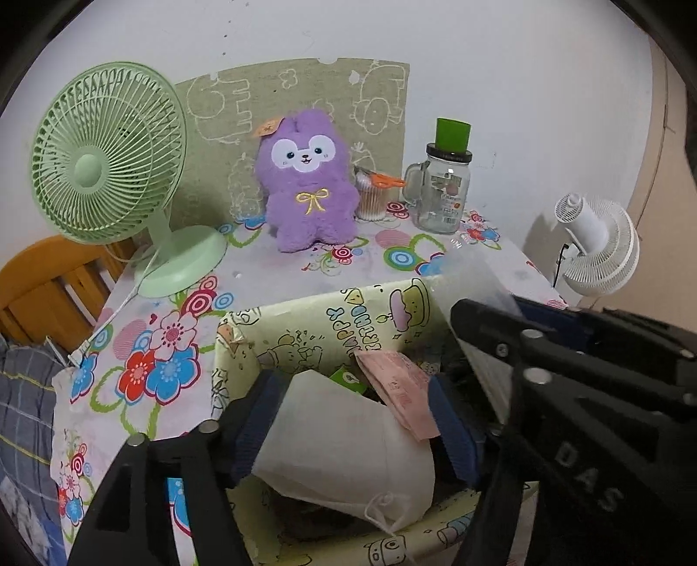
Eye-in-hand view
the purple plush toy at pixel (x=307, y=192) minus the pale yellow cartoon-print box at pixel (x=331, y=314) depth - 15.7 centimeters
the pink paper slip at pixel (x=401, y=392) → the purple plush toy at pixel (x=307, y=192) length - 28.2 centimeters
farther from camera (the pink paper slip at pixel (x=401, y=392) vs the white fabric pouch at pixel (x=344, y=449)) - the pink paper slip
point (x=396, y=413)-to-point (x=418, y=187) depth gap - 24.5 centimeters
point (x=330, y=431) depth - 11.8 centimeters
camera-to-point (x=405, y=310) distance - 19.0 centimeters
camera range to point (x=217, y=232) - 39.1 centimeters
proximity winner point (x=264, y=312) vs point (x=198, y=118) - point (x=264, y=312)
